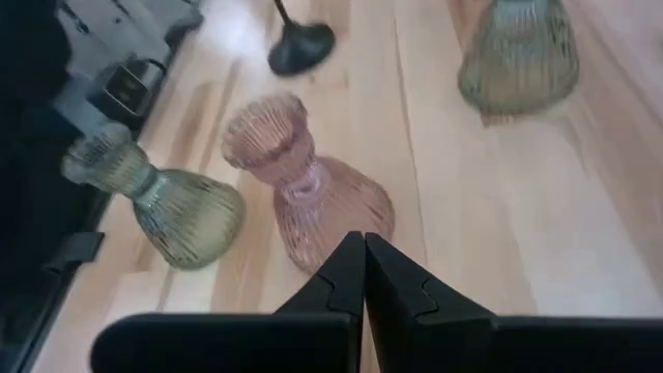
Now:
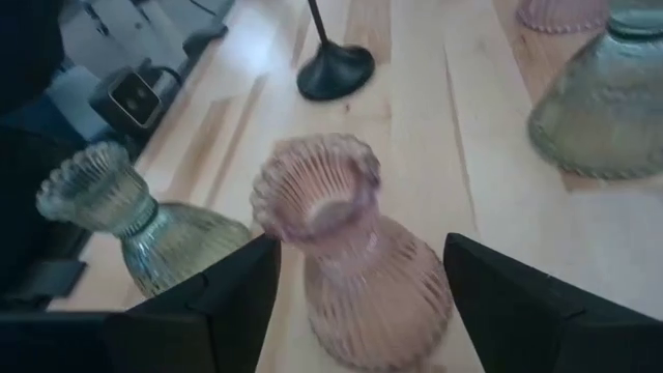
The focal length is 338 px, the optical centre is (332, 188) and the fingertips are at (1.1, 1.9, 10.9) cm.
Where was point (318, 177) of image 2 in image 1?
[270, 127]
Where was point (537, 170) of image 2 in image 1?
[462, 114]
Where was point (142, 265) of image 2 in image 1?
[150, 218]
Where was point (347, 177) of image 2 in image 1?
[288, 123]
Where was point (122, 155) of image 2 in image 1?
[125, 131]
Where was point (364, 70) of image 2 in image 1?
[325, 44]
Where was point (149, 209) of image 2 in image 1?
[151, 174]
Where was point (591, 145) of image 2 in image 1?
[501, 88]
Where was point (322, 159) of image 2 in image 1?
[271, 113]
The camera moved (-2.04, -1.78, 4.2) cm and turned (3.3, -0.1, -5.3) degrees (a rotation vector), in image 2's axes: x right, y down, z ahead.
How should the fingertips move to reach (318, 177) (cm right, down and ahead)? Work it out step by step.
Same point in image 1: (270, 127)
Lens distortion: small
Corrected for the turn = (270, 127) rotated by (-3.3, 0.1, 5.3) degrees = (276, 142)
Disparity in x = 276 − 318 = -42 px
Pixels from centre = 276 − 332 = -56 px
Depth = (focal length × move right − pixels from centre × move ahead) / disparity = (338 × (-2.04) − (-56) × 4.2) / (-42) = (-689.52 − (-235.2)) / (-42) = -454.32 / (-42) = 10.8 cm
Right of the camera = (x − centre x) × depth / focal length = (318 − 332) × 10.8 / 338 = -0.4 cm
Down from the camera = (y − centre y) × depth / focal length = (177 − 188) × 10.8 / 338 = -0.4 cm
Offset = (right, down, depth) − fingertips = (-0.4, -0.4, 10.8) − (1.1, 1.9, 10.9) = (-1.5, -2.3, -0.1) cm
Between the fingers? no
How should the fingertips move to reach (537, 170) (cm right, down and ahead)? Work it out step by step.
Same point in image 1: (462, 114)
Lens distortion: small
Corrected for the turn = (462, 114) rotated by (-3.3, 0.1, 5.3) degrees = (467, 146)
Disparity in x = 467 − 537 = -70 px
Pixels from centre = 467 − 332 = 135 px
Depth = (focal length × move right − pixels from centre × move ahead) / disparity = (338 × (-2.04) − 135 × 4.2) / (-70) = (-689.52 − 567) / (-70) = -1256.52 / (-70) = 18.0 cm
Right of the camera = (x − centre x) × depth / focal length = (537 − 332) × 18.0 / 338 = 10.9 cm
Down from the camera = (y − centre y) × depth / focal length = (170 − 188) × 18.0 / 338 = -1.0 cm
Offset = (right, down, depth) − fingertips = (10.9, -1.0, 18.0) − (1.1, 1.9, 10.9) = (9.8, -2.9, 7.1) cm
Between the fingers? no
